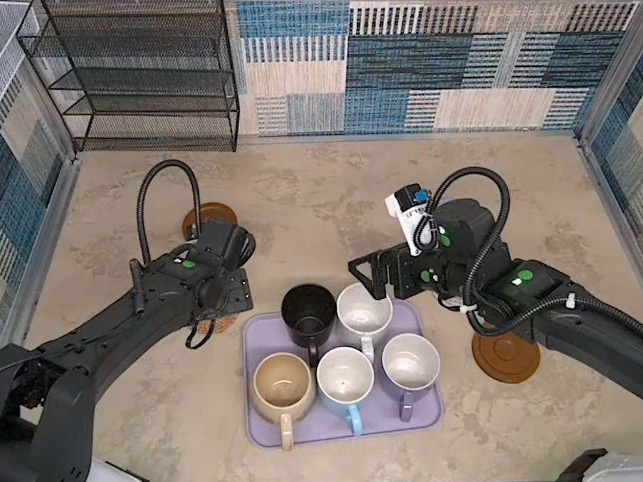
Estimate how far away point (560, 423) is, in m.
0.84
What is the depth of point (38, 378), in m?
0.47
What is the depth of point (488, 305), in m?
0.60
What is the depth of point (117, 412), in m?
0.86
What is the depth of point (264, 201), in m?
1.12
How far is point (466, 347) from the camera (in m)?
0.92
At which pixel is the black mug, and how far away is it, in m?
(309, 315), 0.931 m
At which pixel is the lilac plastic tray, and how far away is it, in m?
(354, 371), 0.807 m
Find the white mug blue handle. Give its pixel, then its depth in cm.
(345, 377), 86.8 cm
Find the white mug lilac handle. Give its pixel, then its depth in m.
(410, 362), 0.881 m
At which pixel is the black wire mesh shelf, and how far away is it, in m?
(125, 70), 1.121 m
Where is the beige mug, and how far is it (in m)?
(283, 383), 0.869 m
